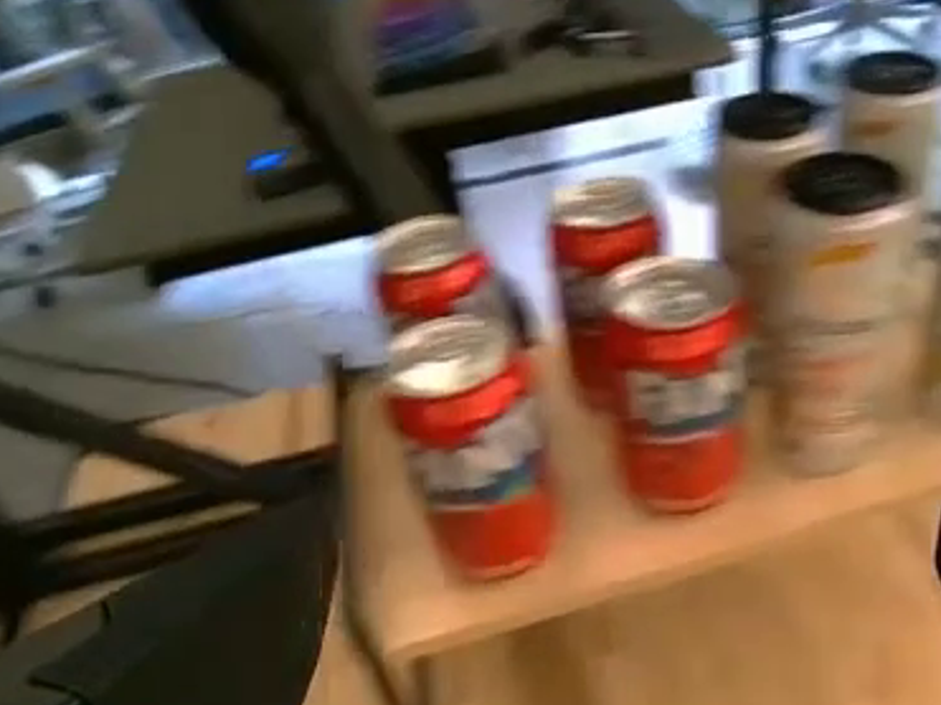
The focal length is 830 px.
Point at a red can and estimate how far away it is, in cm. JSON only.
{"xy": [432, 282], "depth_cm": 40.2}
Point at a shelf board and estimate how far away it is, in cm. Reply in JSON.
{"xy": [625, 551], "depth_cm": 40.8}
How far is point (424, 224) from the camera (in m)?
0.428
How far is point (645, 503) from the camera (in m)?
0.415
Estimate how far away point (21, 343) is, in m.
2.491
